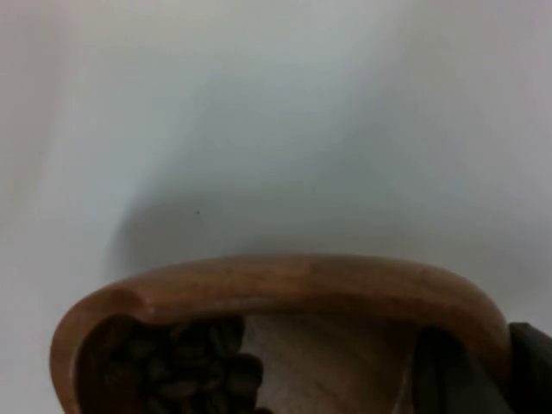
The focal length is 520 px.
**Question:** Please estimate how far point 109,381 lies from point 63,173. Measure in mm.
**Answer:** 56 millimeters or so.

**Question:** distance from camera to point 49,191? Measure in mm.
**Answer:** Roughly 144 millimeters.

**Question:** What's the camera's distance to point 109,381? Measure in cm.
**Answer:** 12.7 centimeters or so.

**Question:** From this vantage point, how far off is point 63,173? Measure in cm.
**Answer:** Estimated at 14.3 centimeters.

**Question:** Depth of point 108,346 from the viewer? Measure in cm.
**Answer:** It's 12.7 centimeters away.

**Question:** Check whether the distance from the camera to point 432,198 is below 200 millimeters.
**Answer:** Yes

